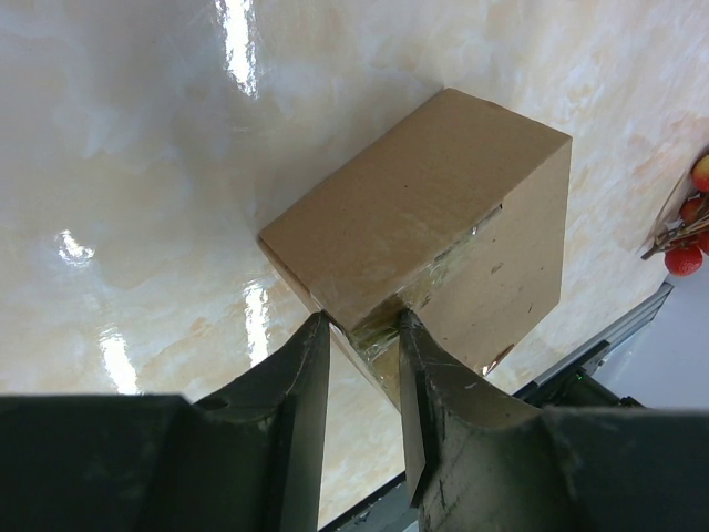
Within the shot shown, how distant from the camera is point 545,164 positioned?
0.14 metres

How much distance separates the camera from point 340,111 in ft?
0.52

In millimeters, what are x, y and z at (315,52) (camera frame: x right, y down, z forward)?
(-15, -69, 140)

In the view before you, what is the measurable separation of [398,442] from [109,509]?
14.30 inches

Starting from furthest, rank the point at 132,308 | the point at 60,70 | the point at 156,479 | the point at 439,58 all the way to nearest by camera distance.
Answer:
the point at 439,58, the point at 132,308, the point at 60,70, the point at 156,479

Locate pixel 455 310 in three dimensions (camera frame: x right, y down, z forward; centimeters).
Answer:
(3.6, 1.7, 16.4)

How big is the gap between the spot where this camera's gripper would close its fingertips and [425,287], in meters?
0.03

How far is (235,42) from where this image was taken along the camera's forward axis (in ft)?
0.41

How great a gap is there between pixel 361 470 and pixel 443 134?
28.7 centimetres

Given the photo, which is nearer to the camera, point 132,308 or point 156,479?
point 156,479

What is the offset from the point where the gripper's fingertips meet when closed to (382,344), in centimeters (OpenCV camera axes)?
(0.7, 0.7, -0.5)

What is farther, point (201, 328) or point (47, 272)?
point (201, 328)

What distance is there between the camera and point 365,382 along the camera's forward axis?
0.905ft

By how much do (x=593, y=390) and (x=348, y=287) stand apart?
1.791 ft

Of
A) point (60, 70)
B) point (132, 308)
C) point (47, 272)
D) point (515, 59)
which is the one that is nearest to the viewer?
point (60, 70)

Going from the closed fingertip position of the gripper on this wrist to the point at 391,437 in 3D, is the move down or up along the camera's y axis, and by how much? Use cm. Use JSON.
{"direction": "down", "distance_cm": 11.9}

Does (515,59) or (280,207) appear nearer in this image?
(280,207)

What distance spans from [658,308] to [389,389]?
31.38 inches

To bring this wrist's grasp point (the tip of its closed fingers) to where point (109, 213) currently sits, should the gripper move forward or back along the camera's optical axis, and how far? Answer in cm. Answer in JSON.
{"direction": "back", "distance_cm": 2.2}

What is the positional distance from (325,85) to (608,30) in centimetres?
18.1

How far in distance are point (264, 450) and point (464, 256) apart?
0.11m

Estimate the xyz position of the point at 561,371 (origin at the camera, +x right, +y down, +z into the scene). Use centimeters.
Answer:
(26.2, 13.7, 56.2)

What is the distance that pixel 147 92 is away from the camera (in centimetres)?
11.7

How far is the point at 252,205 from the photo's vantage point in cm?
15.6

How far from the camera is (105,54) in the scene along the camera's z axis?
0.351ft

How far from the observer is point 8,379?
136 mm

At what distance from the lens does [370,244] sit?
0.470ft
